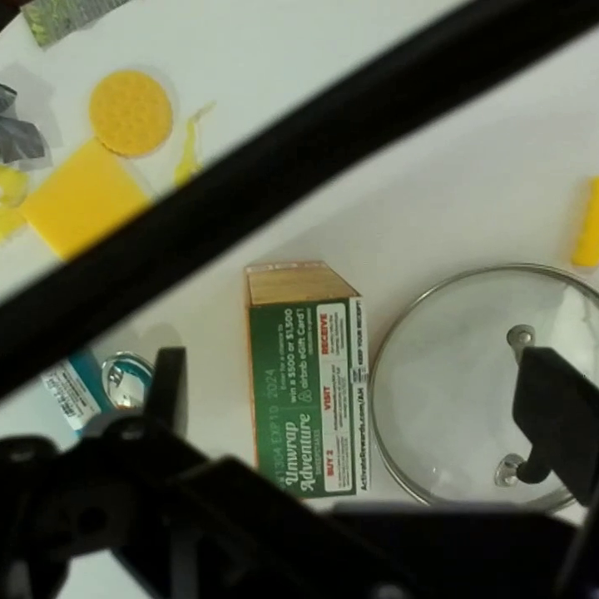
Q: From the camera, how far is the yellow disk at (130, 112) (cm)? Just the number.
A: 35.4
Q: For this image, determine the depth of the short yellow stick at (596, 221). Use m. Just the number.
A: 0.358
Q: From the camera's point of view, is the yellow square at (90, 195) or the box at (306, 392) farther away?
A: yellow square
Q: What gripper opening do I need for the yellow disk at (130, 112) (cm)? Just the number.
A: 4.8
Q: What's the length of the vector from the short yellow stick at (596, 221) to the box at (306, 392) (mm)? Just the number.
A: 222
